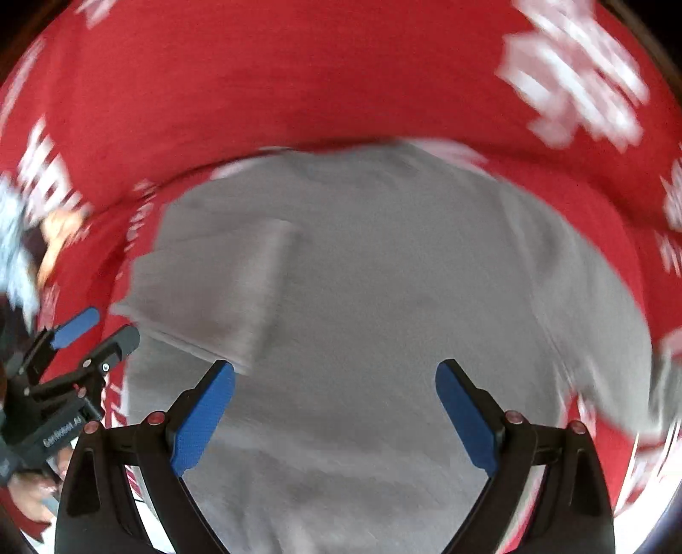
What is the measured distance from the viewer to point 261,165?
27.8 centimetres

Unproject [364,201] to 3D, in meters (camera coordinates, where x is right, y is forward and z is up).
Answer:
(0.024, 0.231, 0.079)

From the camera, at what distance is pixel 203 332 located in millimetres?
206

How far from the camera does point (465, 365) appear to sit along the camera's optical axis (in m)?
0.171

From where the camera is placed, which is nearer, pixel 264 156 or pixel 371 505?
pixel 371 505

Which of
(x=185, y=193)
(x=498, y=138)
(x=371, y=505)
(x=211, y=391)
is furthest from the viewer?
(x=185, y=193)

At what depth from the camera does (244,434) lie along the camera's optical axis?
179 millimetres

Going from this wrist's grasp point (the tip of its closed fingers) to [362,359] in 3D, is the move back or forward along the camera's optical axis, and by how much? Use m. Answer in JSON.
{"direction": "forward", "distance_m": 0.056}

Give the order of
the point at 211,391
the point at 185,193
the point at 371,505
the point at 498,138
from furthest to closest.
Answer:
1. the point at 185,193
2. the point at 498,138
3. the point at 371,505
4. the point at 211,391

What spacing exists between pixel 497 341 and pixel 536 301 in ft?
0.173

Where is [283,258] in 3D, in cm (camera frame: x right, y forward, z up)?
(-4.7, 22.2, 2.6)

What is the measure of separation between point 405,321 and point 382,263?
0.162 feet

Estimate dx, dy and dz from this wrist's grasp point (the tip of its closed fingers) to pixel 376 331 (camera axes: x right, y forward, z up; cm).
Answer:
(2.6, 6.0, 0.5)

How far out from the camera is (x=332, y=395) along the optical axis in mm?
180

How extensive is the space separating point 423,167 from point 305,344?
19.9 cm

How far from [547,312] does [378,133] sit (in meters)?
0.243

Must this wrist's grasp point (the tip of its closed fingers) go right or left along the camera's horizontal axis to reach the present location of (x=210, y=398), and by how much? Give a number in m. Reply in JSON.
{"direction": "left", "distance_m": 0.051}

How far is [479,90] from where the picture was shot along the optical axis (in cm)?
16.1

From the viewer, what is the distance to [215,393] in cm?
9.2

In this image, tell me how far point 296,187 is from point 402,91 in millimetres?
144

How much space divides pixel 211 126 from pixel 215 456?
33.8cm

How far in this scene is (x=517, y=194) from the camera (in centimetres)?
20.9

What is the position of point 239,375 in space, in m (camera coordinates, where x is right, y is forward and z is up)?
(-0.080, 0.195, -0.071)

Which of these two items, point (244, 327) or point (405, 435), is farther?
point (244, 327)

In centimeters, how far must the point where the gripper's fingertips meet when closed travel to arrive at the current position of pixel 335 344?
6.2

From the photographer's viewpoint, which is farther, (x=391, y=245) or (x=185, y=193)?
(x=185, y=193)

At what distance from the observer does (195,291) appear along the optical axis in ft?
0.728
